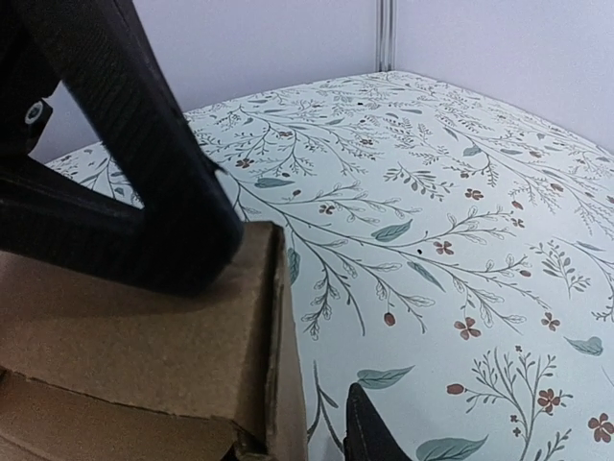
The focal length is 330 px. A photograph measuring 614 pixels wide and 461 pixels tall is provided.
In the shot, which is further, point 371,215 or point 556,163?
point 556,163

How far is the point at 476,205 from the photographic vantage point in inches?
9.25

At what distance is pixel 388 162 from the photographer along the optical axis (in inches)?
11.49

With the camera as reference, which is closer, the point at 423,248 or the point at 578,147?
the point at 423,248

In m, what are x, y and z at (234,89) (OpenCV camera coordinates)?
(-0.129, -0.242, 0.529)

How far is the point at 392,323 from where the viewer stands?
15.8 centimetres

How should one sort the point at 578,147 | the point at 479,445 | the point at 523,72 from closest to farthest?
the point at 479,445, the point at 578,147, the point at 523,72

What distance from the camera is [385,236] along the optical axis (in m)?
0.21

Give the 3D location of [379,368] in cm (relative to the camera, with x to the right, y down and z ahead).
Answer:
(3.3, 6.4, 13.8)

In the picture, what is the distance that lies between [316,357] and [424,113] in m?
0.37

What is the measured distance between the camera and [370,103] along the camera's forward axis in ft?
1.44

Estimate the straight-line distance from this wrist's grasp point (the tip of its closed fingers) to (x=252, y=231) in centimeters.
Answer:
5.7

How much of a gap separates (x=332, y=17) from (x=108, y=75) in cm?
64.9

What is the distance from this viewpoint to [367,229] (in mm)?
218

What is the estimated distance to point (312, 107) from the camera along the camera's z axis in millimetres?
429

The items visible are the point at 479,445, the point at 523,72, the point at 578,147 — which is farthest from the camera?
the point at 523,72

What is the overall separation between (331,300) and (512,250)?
130 mm

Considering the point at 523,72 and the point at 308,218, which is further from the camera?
the point at 523,72

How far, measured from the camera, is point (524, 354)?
0.13m

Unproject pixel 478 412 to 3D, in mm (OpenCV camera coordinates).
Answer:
(74, 81, 114)

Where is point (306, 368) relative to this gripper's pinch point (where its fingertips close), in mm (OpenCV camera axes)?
(-2, 11, 48)

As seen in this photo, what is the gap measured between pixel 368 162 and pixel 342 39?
439 millimetres

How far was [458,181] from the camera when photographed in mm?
263

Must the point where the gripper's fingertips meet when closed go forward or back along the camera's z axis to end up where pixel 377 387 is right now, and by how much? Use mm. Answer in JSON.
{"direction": "forward", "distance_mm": 37}

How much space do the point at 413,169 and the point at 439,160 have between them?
3.6cm

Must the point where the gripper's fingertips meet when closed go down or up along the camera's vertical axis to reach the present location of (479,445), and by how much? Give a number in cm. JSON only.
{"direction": "down", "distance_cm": 3.8}

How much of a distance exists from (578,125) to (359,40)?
0.46 meters
